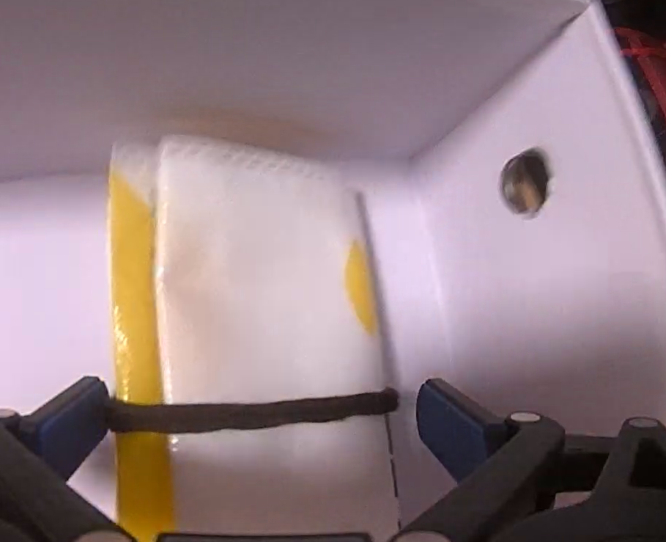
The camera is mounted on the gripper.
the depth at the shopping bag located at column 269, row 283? 152 mm
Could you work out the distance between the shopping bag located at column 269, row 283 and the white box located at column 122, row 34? 78 mm
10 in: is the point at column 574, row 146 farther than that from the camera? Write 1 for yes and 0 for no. 0
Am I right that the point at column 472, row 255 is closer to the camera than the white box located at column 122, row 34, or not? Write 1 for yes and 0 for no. 0
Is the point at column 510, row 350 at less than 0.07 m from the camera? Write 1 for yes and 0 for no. 0
